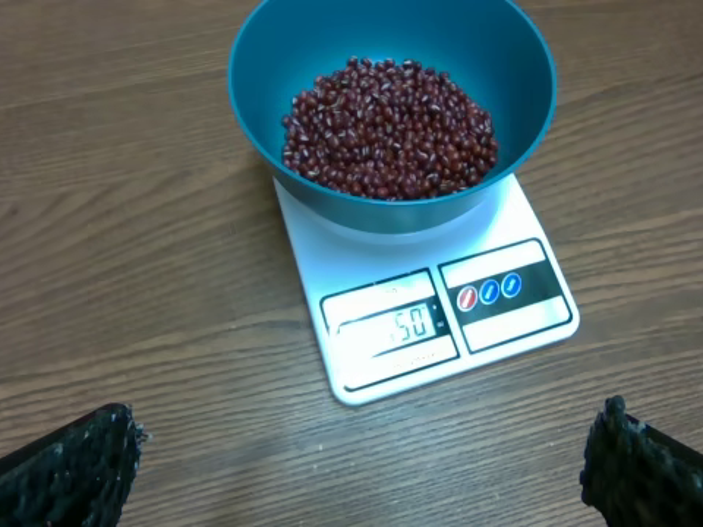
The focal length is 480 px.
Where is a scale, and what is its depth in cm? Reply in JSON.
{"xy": [443, 299], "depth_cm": 27.9}
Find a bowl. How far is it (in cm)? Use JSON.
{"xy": [467, 37], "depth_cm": 29.3}
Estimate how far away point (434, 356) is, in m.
0.269
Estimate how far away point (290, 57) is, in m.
0.288
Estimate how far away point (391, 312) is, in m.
0.275
